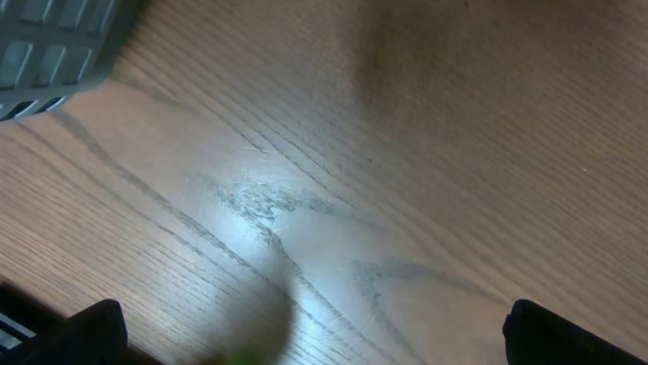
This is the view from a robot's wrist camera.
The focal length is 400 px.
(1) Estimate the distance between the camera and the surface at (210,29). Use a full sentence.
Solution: The distance between the lens and the surface at (210,29) is 244 mm.
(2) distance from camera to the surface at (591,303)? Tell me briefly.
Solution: The surface at (591,303) is at a depth of 263 mm.
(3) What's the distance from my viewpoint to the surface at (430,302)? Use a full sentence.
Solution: The camera's distance to the surface at (430,302) comes out to 272 mm.
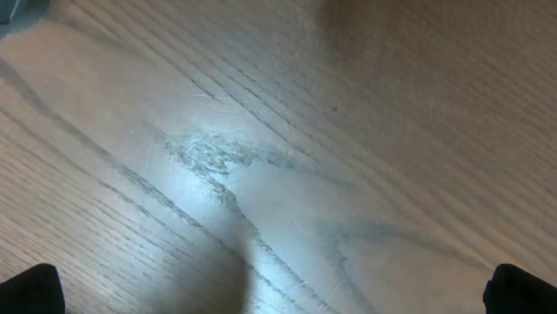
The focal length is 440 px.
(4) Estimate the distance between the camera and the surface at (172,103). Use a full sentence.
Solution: The distance between the lens and the surface at (172,103) is 261 mm.
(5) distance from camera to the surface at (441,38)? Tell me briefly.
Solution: The surface at (441,38) is at a depth of 237 mm.
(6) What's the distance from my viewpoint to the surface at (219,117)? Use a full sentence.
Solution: The camera's distance to the surface at (219,117) comes out to 260 mm.
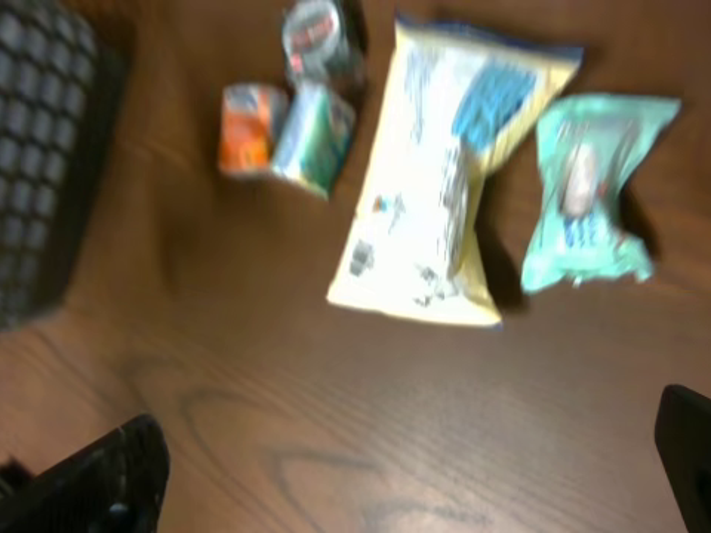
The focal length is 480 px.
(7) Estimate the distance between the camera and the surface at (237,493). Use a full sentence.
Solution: The distance between the lens and the surface at (237,493) is 421 mm.
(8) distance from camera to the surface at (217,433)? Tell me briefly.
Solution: The surface at (217,433) is at a depth of 439 mm.
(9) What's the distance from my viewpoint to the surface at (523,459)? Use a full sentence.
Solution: The camera's distance to the surface at (523,459) comes out to 309 mm.
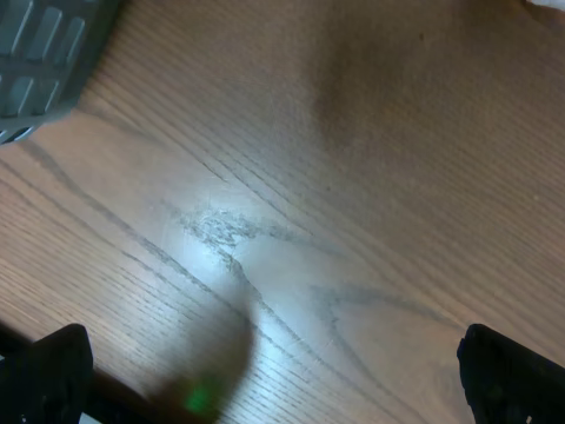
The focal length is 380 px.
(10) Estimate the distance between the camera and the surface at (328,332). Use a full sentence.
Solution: The distance between the lens and the surface at (328,332) is 277 mm.
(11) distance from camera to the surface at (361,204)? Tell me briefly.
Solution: The surface at (361,204) is at a depth of 254 mm.
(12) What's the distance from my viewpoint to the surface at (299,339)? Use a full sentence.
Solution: The camera's distance to the surface at (299,339) comes out to 281 mm.
